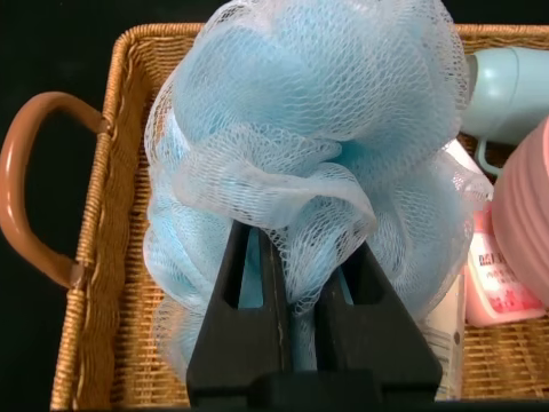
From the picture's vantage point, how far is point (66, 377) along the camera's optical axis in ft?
0.625

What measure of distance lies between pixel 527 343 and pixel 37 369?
0.351 meters

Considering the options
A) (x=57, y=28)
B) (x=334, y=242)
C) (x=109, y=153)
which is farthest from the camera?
(x=57, y=28)

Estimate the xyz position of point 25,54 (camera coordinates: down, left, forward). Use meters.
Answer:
(-0.156, 0.256, 0.364)

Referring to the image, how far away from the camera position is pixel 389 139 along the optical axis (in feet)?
0.351

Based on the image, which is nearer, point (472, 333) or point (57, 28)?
point (472, 333)

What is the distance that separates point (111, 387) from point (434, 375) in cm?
23.4

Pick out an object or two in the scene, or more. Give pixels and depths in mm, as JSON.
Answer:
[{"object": "pouf", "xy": [309, 149], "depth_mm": 101}]

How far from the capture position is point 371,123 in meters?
0.102

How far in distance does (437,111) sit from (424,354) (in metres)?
0.066

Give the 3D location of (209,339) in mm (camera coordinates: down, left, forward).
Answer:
(27, 13, 73)

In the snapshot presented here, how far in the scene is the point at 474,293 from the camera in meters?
0.253

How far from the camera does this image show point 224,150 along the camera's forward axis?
0.325ft

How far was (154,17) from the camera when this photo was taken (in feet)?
1.292

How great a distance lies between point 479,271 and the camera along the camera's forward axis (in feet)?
0.834

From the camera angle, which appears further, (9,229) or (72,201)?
(72,201)

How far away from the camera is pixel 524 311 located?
0.805 ft

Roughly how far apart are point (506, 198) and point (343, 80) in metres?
0.183
